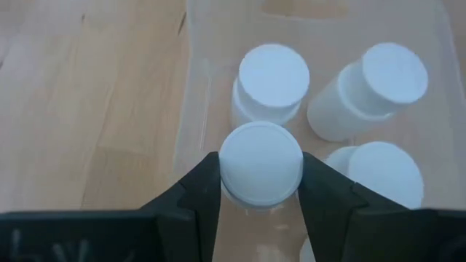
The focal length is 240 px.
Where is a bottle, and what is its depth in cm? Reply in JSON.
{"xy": [261, 164], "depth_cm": 9.8}
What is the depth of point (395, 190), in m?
0.101
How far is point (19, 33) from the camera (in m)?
0.196
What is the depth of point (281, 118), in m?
0.124
